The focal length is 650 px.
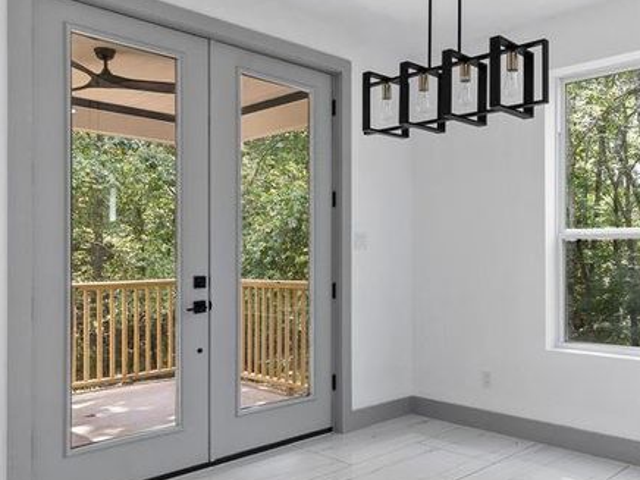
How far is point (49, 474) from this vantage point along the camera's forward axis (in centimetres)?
325

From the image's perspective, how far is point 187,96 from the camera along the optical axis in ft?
12.4

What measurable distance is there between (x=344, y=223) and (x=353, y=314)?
636 mm

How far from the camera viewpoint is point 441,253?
4751mm

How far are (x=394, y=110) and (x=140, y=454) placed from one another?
2226 millimetres

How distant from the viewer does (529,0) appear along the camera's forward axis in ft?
12.5

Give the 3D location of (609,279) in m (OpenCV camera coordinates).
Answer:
(1.82, 0.25, 3.88)

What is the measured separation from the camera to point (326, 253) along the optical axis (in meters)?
4.49

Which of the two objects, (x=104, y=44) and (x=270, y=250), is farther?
(x=270, y=250)

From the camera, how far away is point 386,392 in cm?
476

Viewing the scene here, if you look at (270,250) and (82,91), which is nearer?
(82,91)

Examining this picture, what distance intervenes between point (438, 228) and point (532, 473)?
1922mm

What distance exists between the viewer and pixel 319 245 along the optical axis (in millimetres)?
4434

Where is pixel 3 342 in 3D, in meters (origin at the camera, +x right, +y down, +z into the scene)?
(-1.37, 0.46, 3.10)

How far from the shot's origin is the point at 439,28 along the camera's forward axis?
4.33m

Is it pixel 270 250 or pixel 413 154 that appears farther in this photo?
pixel 413 154

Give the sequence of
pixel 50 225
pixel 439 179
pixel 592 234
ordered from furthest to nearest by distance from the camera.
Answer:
pixel 439 179
pixel 592 234
pixel 50 225

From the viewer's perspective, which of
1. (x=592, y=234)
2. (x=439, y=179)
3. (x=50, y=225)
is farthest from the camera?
(x=439, y=179)

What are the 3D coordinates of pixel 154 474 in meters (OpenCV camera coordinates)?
(-0.86, 1.26, 3.61)

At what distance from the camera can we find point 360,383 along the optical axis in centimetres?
458

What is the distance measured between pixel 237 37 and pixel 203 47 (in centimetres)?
21

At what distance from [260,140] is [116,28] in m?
1.00

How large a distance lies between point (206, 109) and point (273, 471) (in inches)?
82.1
